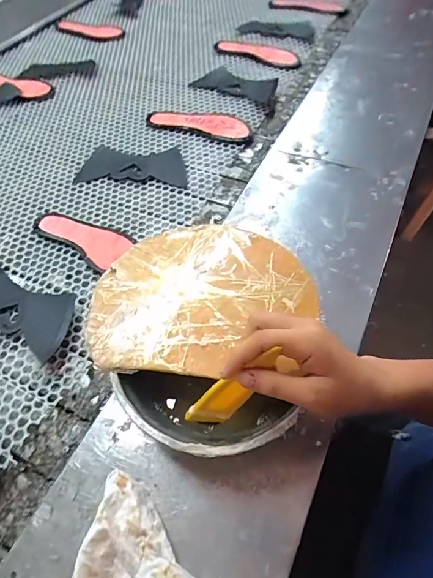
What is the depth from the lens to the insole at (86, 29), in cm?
106.6
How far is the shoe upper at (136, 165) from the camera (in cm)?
69.3
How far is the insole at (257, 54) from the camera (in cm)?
91.5
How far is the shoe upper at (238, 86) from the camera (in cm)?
83.4
